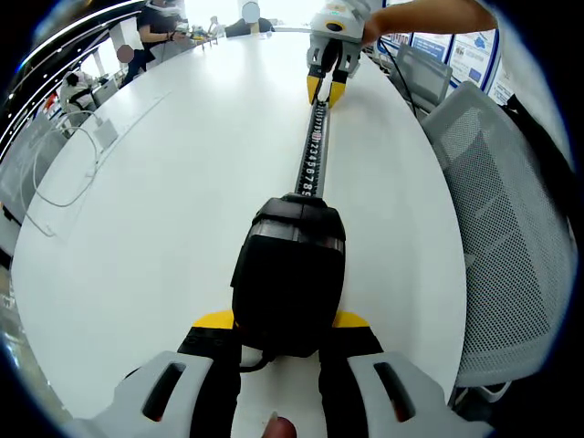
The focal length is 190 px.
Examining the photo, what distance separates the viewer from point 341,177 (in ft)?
0.673

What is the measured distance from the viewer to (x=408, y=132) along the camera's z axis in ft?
0.857

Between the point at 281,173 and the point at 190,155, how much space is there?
0.419 ft

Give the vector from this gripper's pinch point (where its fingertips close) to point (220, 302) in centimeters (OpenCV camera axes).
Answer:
(-5.8, 0.7, 2.7)

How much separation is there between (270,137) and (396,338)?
267mm

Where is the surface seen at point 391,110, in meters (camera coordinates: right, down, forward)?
(0.207, -0.222, 0.297)

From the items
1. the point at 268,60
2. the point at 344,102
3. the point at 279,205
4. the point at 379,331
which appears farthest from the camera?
the point at 268,60

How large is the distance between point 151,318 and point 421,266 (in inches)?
10.47

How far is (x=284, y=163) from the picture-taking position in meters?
0.213

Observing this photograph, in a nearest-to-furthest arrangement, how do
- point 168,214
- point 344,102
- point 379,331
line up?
point 379,331 → point 168,214 → point 344,102

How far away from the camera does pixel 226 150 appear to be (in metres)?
0.225

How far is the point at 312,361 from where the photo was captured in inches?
4.58

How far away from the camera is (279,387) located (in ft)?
0.347

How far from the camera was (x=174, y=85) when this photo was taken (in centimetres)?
38.5

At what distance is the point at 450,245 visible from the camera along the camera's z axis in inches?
6.63

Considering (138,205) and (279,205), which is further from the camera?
(138,205)

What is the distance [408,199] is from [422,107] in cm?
137.5

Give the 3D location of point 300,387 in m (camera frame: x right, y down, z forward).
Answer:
(0.010, 0.124, 0.106)

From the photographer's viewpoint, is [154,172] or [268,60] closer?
[154,172]

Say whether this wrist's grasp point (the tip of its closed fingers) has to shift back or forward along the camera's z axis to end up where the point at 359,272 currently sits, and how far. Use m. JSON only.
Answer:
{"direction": "forward", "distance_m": 0.042}

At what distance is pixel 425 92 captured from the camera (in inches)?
34.30

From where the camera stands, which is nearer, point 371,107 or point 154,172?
point 154,172

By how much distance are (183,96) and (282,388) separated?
528 millimetres

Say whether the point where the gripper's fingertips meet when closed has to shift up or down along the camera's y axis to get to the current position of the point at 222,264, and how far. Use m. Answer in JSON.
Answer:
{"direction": "up", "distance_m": 0.022}

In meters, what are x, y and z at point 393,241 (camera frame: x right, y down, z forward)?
(0.106, 0.019, 0.171)

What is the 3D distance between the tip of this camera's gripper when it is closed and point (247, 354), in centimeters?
5.2

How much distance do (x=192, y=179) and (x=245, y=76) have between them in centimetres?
34.9
